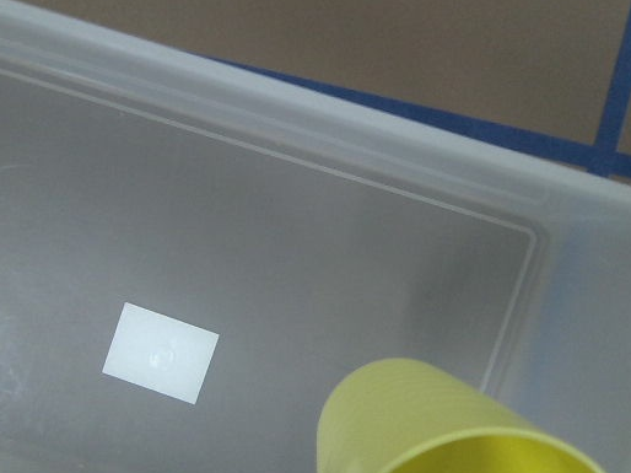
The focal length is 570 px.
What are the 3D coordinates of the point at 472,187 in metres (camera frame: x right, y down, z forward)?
(0.068, -0.021, 0.252)

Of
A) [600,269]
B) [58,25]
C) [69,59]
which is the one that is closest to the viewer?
[58,25]

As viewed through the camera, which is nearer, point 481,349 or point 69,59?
point 69,59

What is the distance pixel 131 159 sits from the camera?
9.65 inches

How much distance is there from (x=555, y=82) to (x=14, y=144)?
0.24 meters

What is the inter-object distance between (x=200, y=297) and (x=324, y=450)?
101 mm

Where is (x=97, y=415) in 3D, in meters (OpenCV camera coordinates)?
(-0.099, 0.082, 0.256)

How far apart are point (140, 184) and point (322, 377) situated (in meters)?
0.12

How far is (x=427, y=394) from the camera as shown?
177mm

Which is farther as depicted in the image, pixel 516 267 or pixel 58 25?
pixel 516 267

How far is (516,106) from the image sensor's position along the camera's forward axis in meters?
0.25

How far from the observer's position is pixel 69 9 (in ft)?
0.78

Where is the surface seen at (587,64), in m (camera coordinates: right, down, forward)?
(0.117, -0.074, 0.250)

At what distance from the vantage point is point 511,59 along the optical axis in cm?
24.9

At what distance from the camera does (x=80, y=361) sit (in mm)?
253

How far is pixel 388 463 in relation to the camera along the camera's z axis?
147 mm

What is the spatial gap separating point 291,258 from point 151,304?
6.6cm

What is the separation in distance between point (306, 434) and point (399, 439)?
0.12 meters

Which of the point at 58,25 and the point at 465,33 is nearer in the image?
the point at 58,25

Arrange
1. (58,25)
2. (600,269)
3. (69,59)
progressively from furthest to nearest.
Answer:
(600,269), (69,59), (58,25)

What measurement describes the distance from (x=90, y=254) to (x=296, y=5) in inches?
5.55

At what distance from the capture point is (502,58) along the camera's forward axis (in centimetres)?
24.8

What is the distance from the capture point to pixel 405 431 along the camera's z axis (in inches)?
6.14
